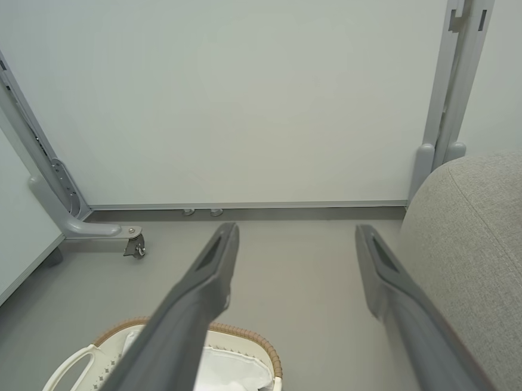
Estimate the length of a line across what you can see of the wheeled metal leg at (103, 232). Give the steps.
True size ≈ 28.6 cm
Opposite edges: (37, 198), (144, 253)
Size in pixels = √((144 − 37)² + (253 − 198)²) = 120 px
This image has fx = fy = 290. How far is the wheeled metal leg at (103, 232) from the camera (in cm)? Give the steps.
Distance from the camera = focal length × true size ÷ size in pixels = 290 × 28.6 ÷ 120 = 69.1 cm
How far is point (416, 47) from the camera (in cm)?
56.8
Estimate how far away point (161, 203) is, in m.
0.856
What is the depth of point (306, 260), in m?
0.732
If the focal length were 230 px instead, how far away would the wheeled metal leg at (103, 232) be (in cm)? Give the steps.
Distance from the camera = focal length × true size ÷ size in pixels = 230 × 28.6 ÷ 120 = 54.8 cm
